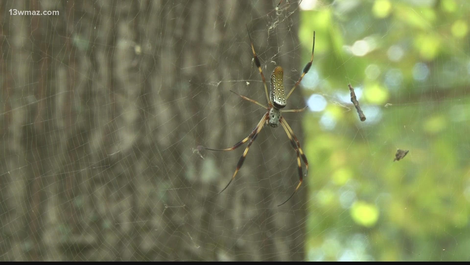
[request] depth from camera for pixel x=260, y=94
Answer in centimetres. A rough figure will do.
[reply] 24 cm
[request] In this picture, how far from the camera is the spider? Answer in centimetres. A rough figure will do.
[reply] 26 cm
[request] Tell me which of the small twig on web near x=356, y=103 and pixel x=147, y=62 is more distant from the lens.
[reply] the small twig on web near x=356, y=103
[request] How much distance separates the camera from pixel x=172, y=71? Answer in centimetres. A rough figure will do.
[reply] 22 cm
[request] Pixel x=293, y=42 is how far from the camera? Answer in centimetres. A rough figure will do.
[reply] 24 cm
